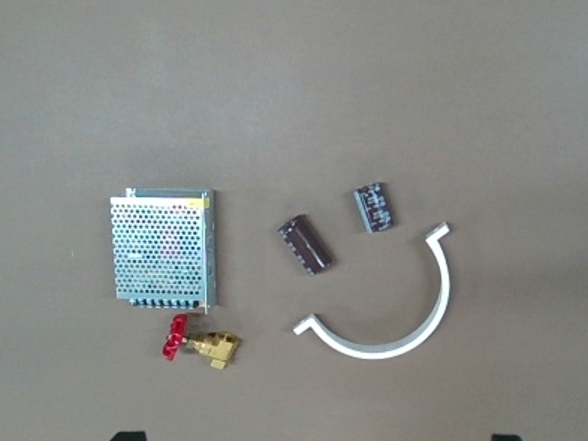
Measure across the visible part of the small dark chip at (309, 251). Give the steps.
Real size ≈ 6.5 cm
Opposite edges: (289, 220), (322, 271)
Apparent size = √((322 - 289)² + (271 - 220)²) = 61 px
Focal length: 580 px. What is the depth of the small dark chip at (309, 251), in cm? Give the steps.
Distance = focal length · real size / apparent size = 580 · 6.5 / 61 = 61.8 cm
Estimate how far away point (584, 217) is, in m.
0.613
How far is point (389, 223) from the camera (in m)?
0.601
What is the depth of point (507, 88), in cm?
59.3
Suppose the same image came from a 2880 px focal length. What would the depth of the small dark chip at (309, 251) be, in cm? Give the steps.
Distance = focal length · real size / apparent size = 2880 · 6.5 / 61 = 306.9 cm
